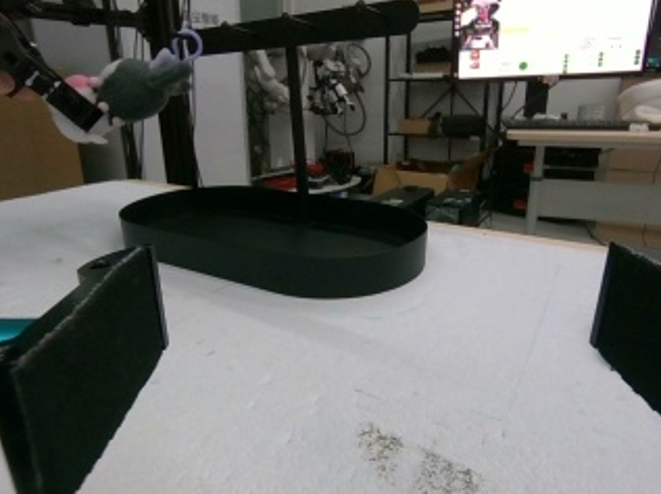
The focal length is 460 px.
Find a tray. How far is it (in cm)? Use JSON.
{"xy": [236, 249], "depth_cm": 32.4}
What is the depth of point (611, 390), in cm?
20.6
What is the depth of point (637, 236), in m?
1.948
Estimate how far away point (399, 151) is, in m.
3.468
